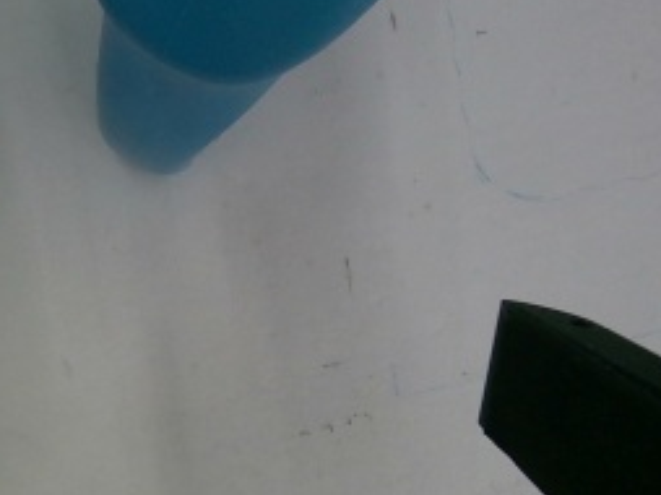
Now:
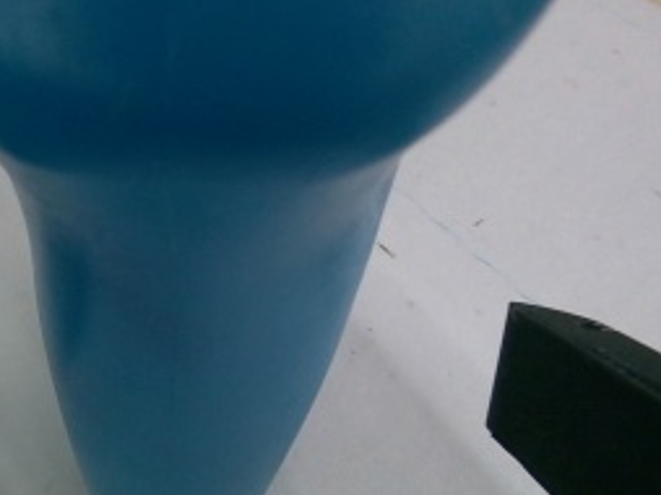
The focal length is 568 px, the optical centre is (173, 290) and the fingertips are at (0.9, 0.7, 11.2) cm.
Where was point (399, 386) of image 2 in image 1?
[331, 130]
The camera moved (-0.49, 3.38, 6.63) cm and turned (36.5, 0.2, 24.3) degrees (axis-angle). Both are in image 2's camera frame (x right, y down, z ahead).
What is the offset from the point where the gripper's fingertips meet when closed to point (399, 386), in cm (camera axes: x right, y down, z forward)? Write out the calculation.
Match in image 1: (331, 130)
Lens distortion: small
Without the rotation = (331, 130) rotated by (-36.5, -0.2, -24.3) degrees = (326, 441)
Disparity in x = 326 - 399 = -73 px
Pixels from centre = 326 - 173 = 153 px
Depth = (focal length · move right - pixels from centre · move ahead) / disparity = (568 · (-0.49) - 153 · 6.63) / (-73) = (-278.32 - 1014.39) / (-73) = -1292.71 / (-73) = 17.7 cm
Right of the camera = (x - centre x) · depth / focal length = (399 - 173) · 17.7 / 568 = 7.0 cm
Down from the camera = (y - centre y) · depth / focal length = (386 - 290) · 17.7 / 568 = 3.0 cm
Offset = (right, down, depth) - fingertips = (7.0, 3.0, 17.7) - (0.9, 0.7, 11.2) = (6.1, 2.3, 6.5) cm
Would the fingertips close on that exact spot? no
